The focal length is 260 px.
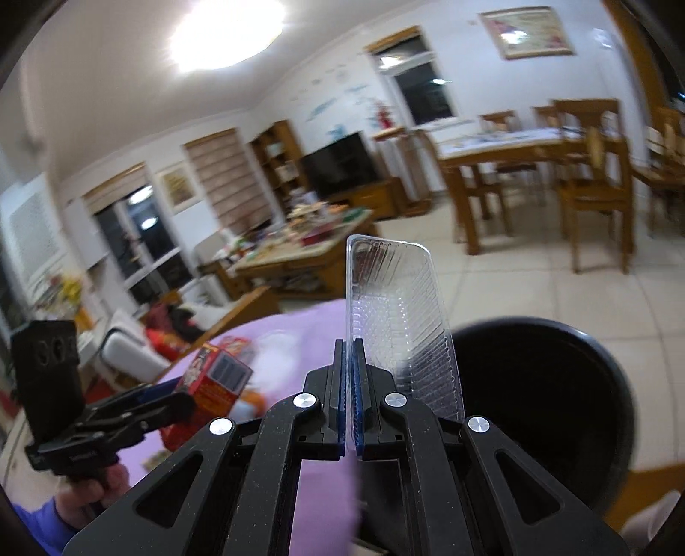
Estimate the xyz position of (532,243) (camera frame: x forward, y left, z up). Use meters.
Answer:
(1.689, -1.486, 0.348)

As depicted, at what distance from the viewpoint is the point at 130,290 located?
9.093 ft

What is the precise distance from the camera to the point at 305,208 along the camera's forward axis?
2.585m

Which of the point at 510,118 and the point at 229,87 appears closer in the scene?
the point at 510,118

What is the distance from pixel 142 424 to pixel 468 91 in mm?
3776

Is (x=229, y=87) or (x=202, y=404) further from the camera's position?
(x=229, y=87)

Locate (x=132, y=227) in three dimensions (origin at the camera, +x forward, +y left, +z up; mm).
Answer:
(2811, 2992, 863)

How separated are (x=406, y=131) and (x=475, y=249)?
2.011 meters

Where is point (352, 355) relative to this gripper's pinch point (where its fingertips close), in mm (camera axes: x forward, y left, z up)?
(-22, -2, 9)

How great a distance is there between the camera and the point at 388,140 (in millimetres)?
3128

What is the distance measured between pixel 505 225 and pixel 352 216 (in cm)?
135.4

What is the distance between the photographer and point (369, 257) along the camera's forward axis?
17.2 cm

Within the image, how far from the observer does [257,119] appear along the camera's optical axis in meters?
4.149

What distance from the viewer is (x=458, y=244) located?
218.0 cm

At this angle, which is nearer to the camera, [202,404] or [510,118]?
[202,404]

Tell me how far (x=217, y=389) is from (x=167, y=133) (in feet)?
15.295

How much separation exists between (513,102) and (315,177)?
3118 millimetres

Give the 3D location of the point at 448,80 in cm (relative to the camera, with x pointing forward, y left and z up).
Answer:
(239.0, -131.6, 262.0)

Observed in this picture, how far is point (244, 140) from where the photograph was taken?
4.111 metres

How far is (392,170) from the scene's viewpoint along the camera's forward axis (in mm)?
3291

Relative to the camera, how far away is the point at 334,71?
2.984 metres

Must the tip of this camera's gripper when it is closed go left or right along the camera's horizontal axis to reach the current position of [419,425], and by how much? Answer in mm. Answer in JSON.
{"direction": "right", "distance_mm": 21}

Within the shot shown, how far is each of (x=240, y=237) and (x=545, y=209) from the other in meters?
4.115

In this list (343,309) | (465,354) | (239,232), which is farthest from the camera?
(239,232)

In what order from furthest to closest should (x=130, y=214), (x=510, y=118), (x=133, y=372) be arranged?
(x=130, y=214) > (x=510, y=118) > (x=133, y=372)

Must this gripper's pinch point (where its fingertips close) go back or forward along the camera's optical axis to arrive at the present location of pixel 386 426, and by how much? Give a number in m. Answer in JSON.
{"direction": "back", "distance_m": 0.054}

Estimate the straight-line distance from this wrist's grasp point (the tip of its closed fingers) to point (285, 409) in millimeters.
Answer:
57
